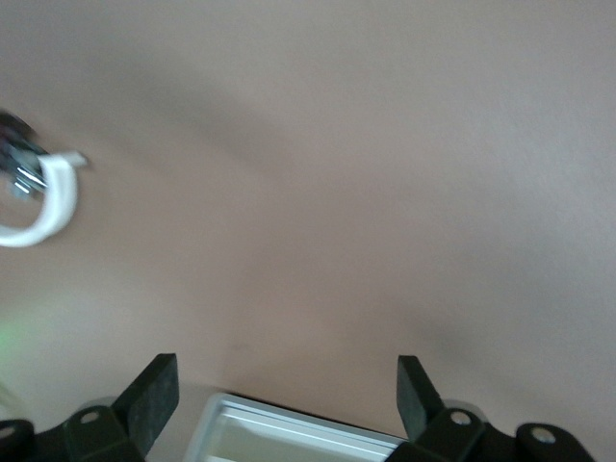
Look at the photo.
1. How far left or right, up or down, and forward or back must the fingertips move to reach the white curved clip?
25.4 cm to the left / 6.2 cm up / 22.2 cm forward.
